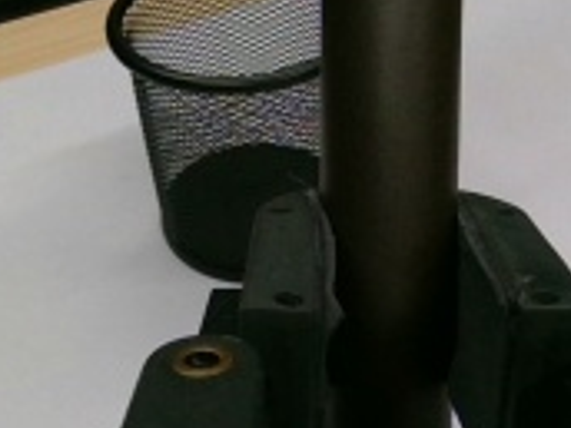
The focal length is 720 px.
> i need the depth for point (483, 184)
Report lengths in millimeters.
330 millimeters from the camera.
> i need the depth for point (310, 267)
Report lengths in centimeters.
7.5 centimeters, roughly.
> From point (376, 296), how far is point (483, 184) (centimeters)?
Looks like 26.1 centimeters.
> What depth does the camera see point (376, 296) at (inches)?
Its depth is about 3.3 inches.
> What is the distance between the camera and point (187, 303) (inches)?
Approximately 11.3 inches.
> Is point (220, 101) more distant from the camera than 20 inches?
Nope.
